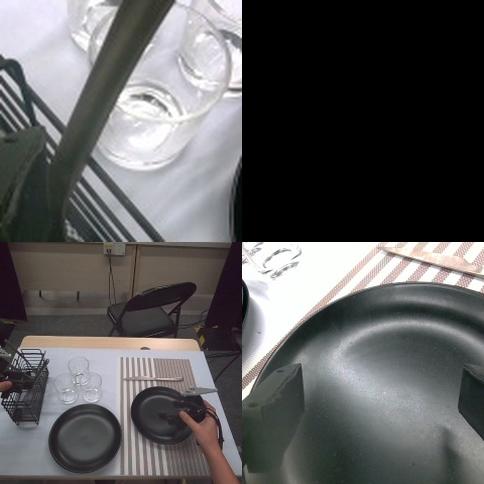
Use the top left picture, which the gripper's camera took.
Which lies at a shorter distance from the camera: the spot at pixel (70,24) or the spot at pixel (119,68)?

spot at pixel (119,68)

Distance of the spot at pixel (181,215) from the lens? Measure in cm.

28.3

What's the camera's distance to the spot at pixel (171,190)? Measure in cm.

29.0

